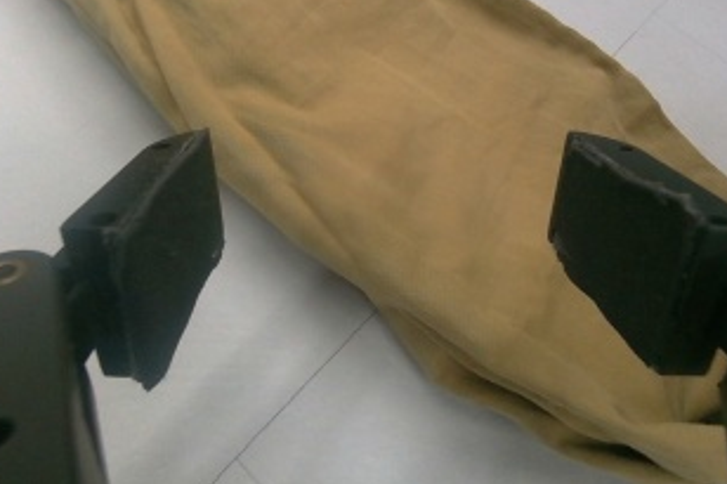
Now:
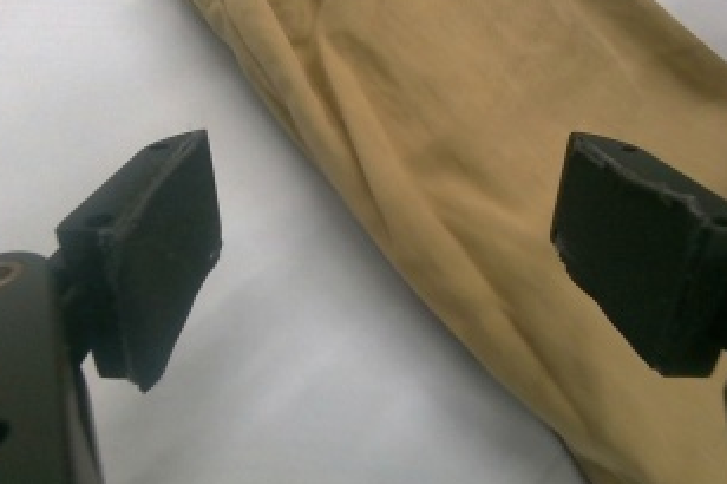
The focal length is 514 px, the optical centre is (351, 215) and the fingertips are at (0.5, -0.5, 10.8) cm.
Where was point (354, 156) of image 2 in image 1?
[161, 75]
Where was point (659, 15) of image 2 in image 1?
out of view
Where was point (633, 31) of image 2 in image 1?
out of view
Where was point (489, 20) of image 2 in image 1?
out of view
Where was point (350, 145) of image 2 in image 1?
[157, 67]
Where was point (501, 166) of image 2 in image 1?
[291, 75]
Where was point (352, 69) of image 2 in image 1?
[162, 8]
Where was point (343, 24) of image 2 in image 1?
out of view
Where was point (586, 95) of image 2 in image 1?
[393, 27]
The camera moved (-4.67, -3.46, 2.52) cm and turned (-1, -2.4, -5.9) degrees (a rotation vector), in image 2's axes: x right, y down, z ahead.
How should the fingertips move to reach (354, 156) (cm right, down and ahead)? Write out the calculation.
Same point in image 1: (161, 75)
Lens distortion: small
With the camera's turn undone = (161, 75) rotated by (1, 2.4, 5.9) degrees = (200, 50)
Disparity in x = 200 - 354 = -154 px
Pixels from centre = 200 - 351 = -151 px
Depth = (focal length * move right - pixels from centre * move ahead) / disparity = (514 * (-4.67) - (-151) * 2.52) / (-154) = (-2400.38 - (-380.52)) / (-154) = -2019.86 / (-154) = 13.1 cm
Right of the camera = (x - centre x) * depth / focal length = (354 - 351) * 13.1 / 514 = 0.1 cm
Down from the camera = (y - centre y) * depth / focal length = (156 - 215) * 13.1 / 514 = -1.5 cm
From the fingertips = (right, down, depth) - fingertips = (0.1, -1.5, 13.1) - (0.5, -0.5, 10.8) = (-0.4, -1.0, 2.3) cm
Would closing now pinch that exact spot? no
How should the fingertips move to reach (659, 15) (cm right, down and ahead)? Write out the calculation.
Same point in image 1: out of view, so can't triangulate
Depth by eye ≈ 19.5 cm
Right of the camera ≈ 11.8 cm
Down from the camera ≈ -7.7 cm
From the fingertips = (right, down, depth) - fingertips = (11.8, -7.7, 19.5) - (0.5, -0.5, 10.8) = (11.3, -7.2, 8.7) cm
Would closing now pinch that exact spot? no
